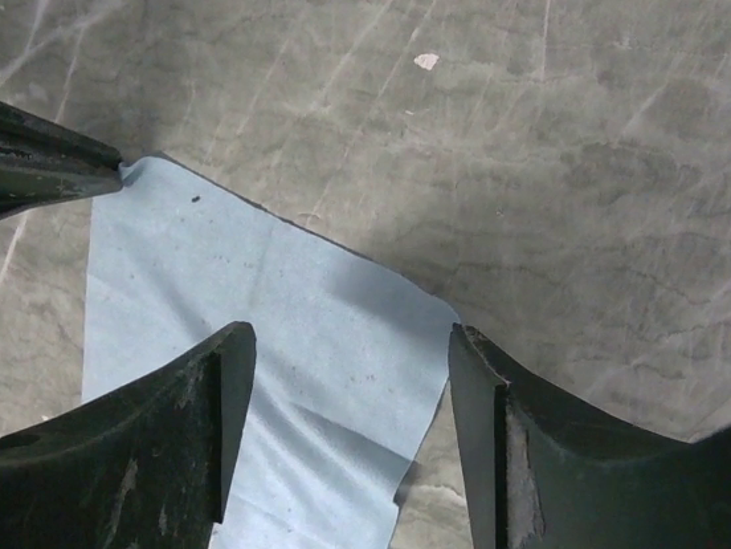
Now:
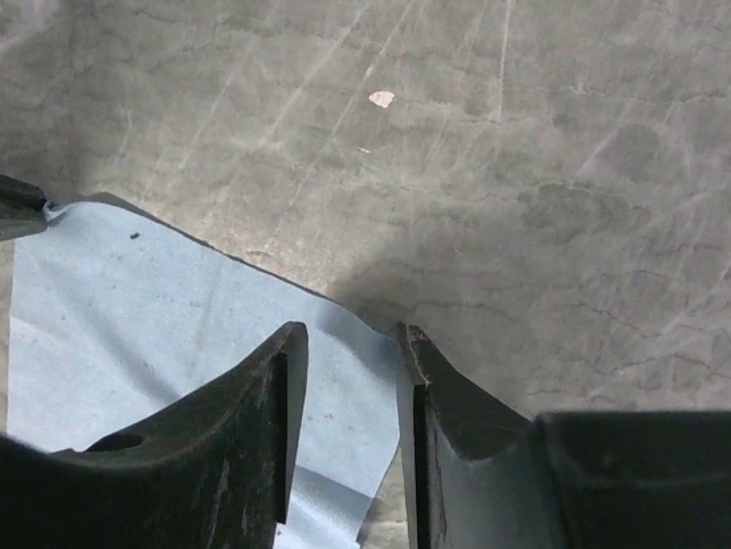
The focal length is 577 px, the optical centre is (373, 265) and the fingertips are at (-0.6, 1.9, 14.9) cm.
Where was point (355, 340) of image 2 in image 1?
[397, 301]
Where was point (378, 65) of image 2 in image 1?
[423, 28]
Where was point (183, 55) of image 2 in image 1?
[242, 25]
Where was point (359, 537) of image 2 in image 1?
[396, 499]
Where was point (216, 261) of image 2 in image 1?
[268, 224]
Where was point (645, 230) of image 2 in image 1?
[694, 190]
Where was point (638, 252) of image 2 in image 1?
[686, 213]
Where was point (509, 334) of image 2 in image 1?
[550, 298]
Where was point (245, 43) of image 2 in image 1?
[298, 11]
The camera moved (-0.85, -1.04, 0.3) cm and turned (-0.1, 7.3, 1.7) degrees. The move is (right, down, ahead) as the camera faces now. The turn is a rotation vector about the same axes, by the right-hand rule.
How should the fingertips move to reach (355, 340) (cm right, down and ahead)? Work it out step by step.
Same point in image 1: (397, 301)
Lens distortion: small
Corrected for the turn = (397, 301) rotated by (0.1, -7.3, -1.7) degrees = (324, 300)
Disparity in y = 300 - 340 = -40 px
Pixels from centre = 300 - 265 = 35 px
Depth = (focal length · move down - pixels from centre · move ahead) / disparity = (577 · (-1.04) - 35 · 0.3) / (-40) = (-600.08 - 10.5) / (-40) = -610.58 / (-40) = 15.3 cm
Right of the camera = (x - centre x) · depth / focal length = (355 - 373) · 15.3 / 577 = -0.5 cm
Down from the camera = (y - centre y) · depth / focal length = (340 - 265) · 15.3 / 577 = 2.0 cm
From the fingertips = (right, down, depth) - fingertips = (-0.5, 2.0, 15.3) - (-0.6, 1.9, 14.9) = (0.1, 0.1, 0.4) cm
Between the fingers? yes
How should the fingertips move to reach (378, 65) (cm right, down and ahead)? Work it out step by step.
Same point in image 1: (423, 28)
Lens distortion: small
Corrected for the turn = (423, 28) rotated by (0.1, -7.3, -1.7) degrees = (342, 27)
Disparity in y = 27 - 65 = -38 px
Pixels from centre = 27 - 265 = -238 px
Depth = (focal length · move down - pixels from centre · move ahead) / disparity = (577 · (-1.04) - (-238) · 0.3) / (-38) = (-600.08 - (-71.4)) / (-38) = -528.68 / (-38) = 13.9 cm
Right of the camera = (x - centre x) · depth / focal length = (378 - 373) · 13.9 / 577 = 0.1 cm
Down from the camera = (y - centre y) · depth / focal length = (65 - 265) · 13.9 / 577 = -4.8 cm
From the fingertips = (right, down, depth) - fingertips = (0.1, -4.8, 13.9) - (-0.6, 1.9, 14.9) = (0.7, -6.7, -1.0) cm
Between the fingers? no
